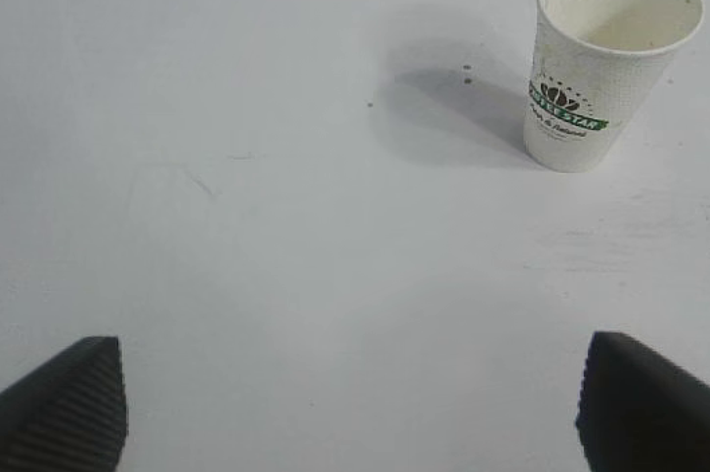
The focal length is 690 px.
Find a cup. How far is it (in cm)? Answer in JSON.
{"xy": [615, 12], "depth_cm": 40.9}
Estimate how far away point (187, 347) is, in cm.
38.0
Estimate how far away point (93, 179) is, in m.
0.445
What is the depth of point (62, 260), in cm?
41.1
